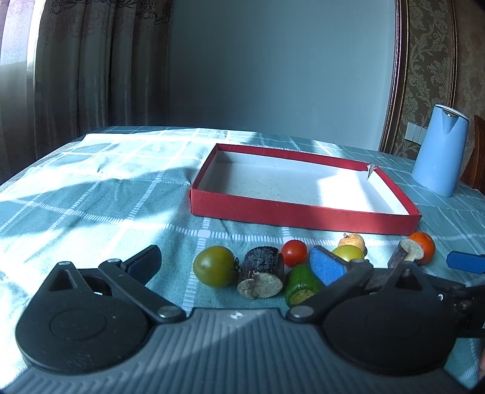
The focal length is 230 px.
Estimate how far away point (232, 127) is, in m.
1.217
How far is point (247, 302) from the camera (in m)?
0.164
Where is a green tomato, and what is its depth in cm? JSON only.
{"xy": [214, 265], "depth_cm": 16.2}
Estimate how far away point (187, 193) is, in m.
0.299
